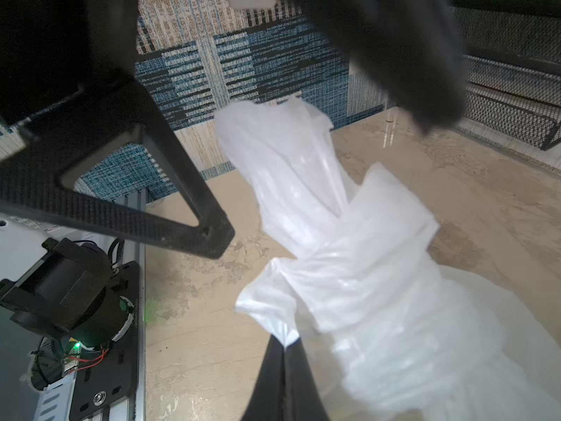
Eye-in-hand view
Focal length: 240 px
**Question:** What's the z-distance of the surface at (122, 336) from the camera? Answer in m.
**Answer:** around 0.338 meters

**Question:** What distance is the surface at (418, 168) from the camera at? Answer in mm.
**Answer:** around 485 millimeters

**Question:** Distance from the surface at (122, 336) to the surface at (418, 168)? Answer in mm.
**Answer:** around 584 millimeters

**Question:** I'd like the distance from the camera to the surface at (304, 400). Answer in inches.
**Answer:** around 2.4 inches

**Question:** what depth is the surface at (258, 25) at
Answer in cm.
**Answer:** around 48.4 centimeters

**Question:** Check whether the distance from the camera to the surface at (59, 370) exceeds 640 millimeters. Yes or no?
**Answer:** no

